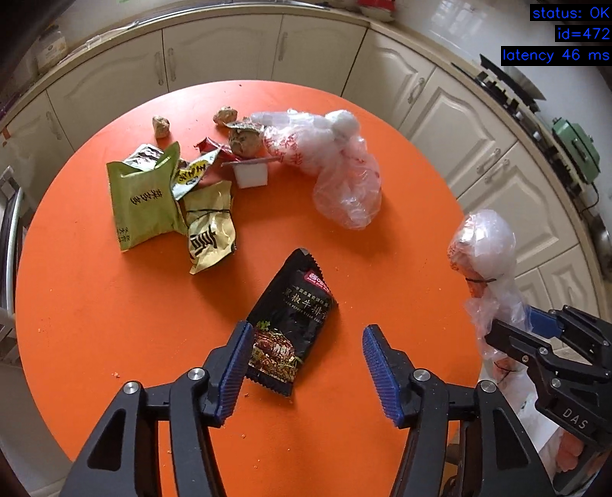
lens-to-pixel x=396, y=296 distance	0.251 metres
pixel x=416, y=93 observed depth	0.741 metres
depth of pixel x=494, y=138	0.568 metres
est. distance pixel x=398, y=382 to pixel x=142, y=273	0.229 metres
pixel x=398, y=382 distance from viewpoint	0.076 metres
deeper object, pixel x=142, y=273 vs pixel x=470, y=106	Pixel x=470, y=106
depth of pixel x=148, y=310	0.187 metres
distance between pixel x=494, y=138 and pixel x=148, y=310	1.036 metres
